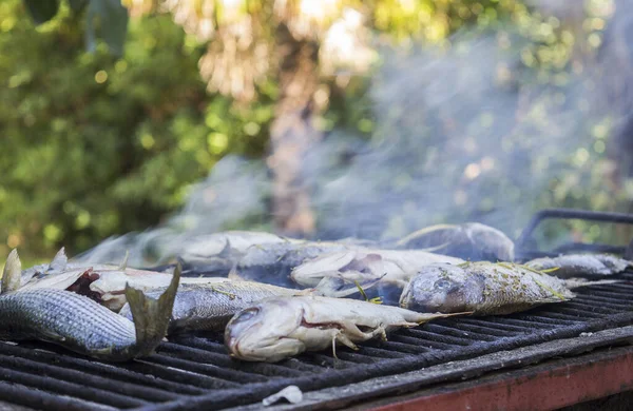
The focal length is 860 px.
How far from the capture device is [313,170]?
13062 millimetres

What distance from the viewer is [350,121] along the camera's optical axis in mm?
15148

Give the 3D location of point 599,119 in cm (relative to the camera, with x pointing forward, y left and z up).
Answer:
(1247, -412, 125)

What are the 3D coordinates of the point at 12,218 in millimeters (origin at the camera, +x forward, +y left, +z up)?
(17312, 6140, -266)

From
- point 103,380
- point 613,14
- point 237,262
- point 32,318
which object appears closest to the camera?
point 103,380

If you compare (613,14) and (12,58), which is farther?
(12,58)

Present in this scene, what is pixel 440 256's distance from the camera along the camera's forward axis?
199 inches

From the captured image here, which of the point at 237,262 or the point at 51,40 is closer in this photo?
the point at 237,262

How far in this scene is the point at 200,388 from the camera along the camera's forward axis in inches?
116

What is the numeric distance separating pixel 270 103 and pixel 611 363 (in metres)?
13.1

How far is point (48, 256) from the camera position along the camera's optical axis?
17.6 meters

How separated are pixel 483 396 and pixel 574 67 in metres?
10.9

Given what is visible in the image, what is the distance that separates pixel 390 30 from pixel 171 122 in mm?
5210

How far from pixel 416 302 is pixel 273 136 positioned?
9341 millimetres

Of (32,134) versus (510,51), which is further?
(32,134)

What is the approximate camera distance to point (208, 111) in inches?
641

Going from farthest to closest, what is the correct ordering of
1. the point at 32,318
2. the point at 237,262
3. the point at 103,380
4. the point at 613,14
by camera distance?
the point at 613,14 > the point at 237,262 > the point at 32,318 > the point at 103,380

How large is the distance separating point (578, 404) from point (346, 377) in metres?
1.35

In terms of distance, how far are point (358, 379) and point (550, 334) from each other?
1067 millimetres

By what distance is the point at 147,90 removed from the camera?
16.6m

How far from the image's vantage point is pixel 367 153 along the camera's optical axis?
15.1 metres

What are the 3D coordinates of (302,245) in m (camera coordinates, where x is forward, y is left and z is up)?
(5.19, 0.09, -0.24)

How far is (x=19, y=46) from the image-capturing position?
1706cm
